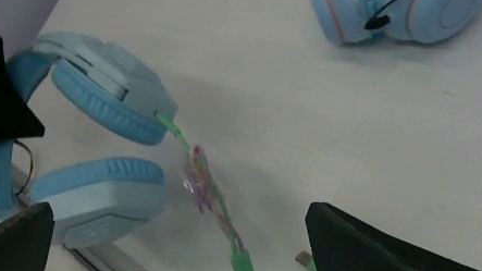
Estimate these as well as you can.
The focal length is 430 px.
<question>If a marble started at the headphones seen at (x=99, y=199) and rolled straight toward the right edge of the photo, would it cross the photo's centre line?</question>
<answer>yes</answer>
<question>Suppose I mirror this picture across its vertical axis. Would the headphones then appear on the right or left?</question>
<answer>right</answer>
